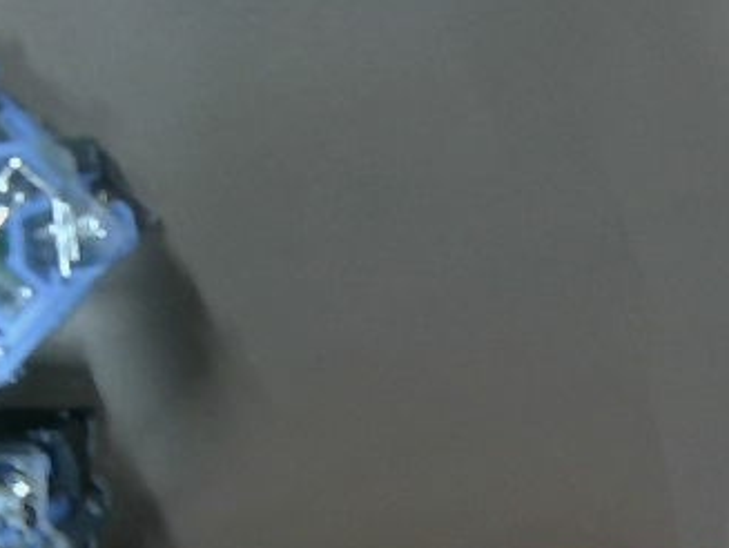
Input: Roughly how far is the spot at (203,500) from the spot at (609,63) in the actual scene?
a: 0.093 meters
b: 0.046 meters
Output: a
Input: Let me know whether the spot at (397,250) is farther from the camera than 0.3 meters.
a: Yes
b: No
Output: b
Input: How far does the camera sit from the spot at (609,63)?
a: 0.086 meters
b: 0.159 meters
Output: b
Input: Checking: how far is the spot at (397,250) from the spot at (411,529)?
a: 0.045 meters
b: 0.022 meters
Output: a
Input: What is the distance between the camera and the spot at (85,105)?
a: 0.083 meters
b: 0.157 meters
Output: b
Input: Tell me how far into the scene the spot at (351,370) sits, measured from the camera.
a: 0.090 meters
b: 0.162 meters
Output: b
